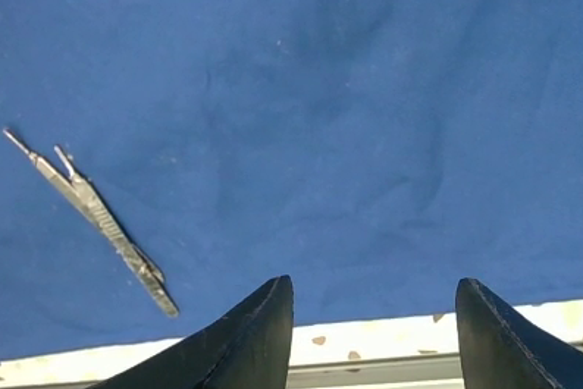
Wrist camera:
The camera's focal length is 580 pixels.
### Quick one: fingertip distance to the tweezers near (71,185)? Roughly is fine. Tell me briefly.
Close to 247 millimeters.

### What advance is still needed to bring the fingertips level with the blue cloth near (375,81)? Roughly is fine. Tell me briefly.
143 millimeters ahead.

